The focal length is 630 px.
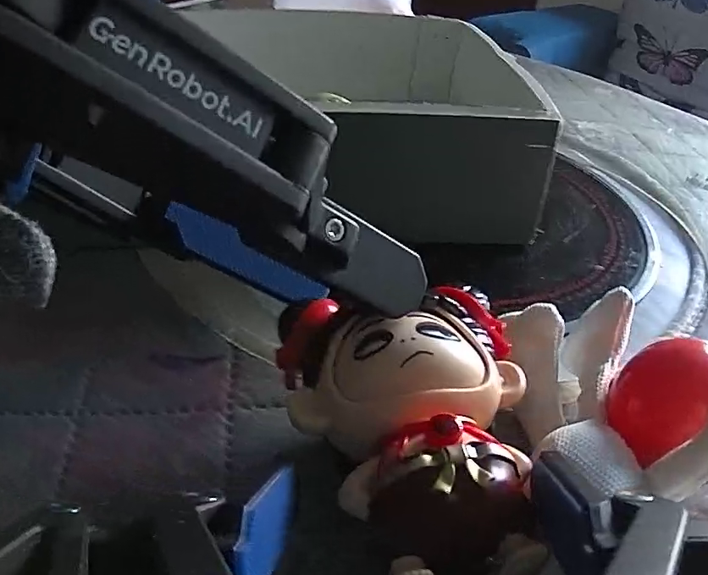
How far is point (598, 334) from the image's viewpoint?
0.20 metres

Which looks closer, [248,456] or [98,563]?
[98,563]

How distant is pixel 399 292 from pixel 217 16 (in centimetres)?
30.7

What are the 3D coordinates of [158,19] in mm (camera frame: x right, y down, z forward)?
(-35, -47, 101)

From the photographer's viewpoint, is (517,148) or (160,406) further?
(517,148)

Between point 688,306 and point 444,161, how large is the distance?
0.448 ft

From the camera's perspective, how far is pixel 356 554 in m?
0.17

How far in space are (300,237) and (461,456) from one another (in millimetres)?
66

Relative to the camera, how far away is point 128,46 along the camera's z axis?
0.329 feet

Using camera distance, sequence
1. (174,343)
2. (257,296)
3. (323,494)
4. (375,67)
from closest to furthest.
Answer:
(323,494), (174,343), (257,296), (375,67)

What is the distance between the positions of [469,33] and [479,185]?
178 millimetres

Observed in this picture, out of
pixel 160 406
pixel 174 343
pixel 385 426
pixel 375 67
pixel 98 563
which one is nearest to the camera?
pixel 98 563

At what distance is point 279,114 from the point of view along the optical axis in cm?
12.2

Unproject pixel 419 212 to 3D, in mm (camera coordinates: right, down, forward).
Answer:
(31, -35, 295)

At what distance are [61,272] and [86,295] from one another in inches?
1.03

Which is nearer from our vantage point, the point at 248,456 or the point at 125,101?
the point at 125,101

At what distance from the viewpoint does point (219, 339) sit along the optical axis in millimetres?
243

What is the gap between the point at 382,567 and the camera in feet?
0.54

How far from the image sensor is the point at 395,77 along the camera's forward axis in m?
0.43

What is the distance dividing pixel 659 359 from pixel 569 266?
12.8cm

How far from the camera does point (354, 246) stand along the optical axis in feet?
0.54

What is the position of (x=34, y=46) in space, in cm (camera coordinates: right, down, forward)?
(-5.3, -4.0, 8.9)

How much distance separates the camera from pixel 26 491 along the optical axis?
0.585ft
